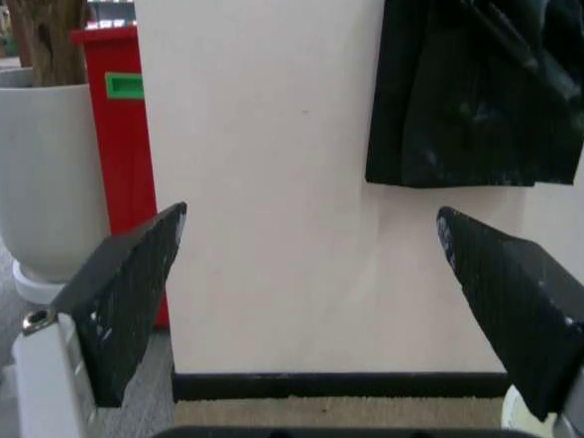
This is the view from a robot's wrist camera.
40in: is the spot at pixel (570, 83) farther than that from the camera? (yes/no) no
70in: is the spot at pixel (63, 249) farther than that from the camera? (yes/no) no
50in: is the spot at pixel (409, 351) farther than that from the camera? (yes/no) no
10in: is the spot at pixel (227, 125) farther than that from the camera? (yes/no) yes
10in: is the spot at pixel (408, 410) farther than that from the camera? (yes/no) yes
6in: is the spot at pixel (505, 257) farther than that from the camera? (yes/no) no
